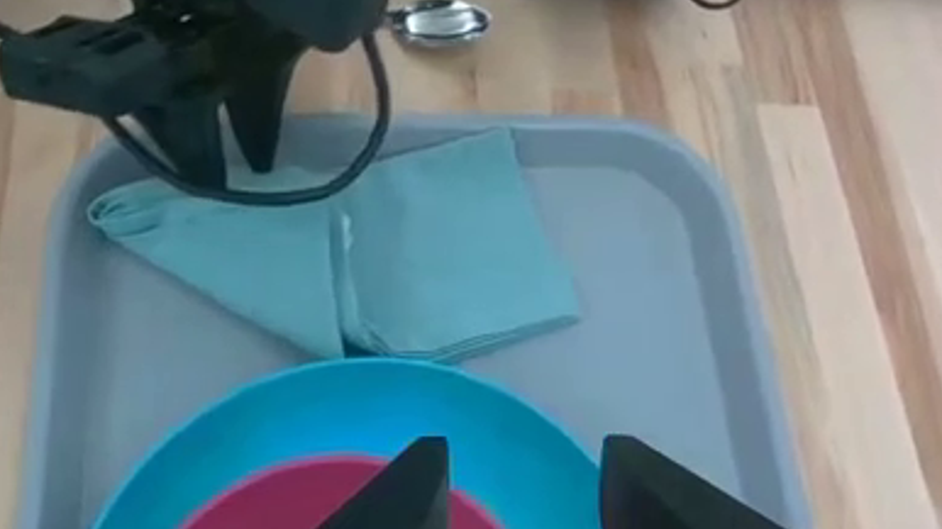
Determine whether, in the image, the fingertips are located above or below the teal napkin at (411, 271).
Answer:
below
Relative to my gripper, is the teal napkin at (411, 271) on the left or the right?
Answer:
left
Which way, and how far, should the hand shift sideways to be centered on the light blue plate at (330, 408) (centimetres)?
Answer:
6.5 to the left
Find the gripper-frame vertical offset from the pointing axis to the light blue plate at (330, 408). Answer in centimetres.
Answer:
10.5 down
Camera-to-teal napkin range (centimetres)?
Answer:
41.1
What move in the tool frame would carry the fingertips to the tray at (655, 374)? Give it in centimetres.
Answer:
9.7 to the right, 11.1 down, 28.3 forward
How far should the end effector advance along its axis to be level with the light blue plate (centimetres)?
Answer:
23.0
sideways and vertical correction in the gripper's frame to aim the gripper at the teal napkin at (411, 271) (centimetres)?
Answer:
3.0 to the left, 6.0 down
